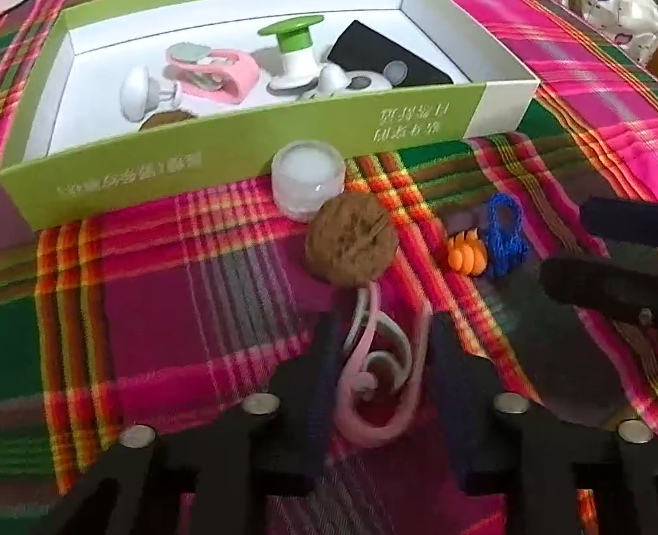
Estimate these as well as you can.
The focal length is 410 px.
[request] What distance is there between the small white jar seen at (308, 176) and the green box seen at (250, 139) in centimeters? Format: JSON
[reply] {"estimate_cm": 3}
[request] What distance is there between the point at (642, 225) and the pink clip seen at (381, 378) in centimeters? Format: JSON
[reply] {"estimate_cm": 12}
[request] What distance is there between the walnut seen at (351, 239) and the point at (607, 271) in centimeters? Format: JSON
[reply] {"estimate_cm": 8}
[request] What distance is there between the point at (483, 280) and the point at (354, 62) in centimeters? Format: JSON
[reply] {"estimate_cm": 13}
[request] What distance is there between the point at (498, 424) and the point at (202, 279) in centimeters? Format: JSON
[reply] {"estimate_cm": 11}
[request] I'd like to know which is nearer the camera: the pink clip seen at (381, 378) or the green box seen at (250, 139). Format: JSON
[reply] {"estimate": "pink clip"}
[request] Range to the point at (607, 271) in centimeters? Format: JSON
[reply] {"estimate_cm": 10}
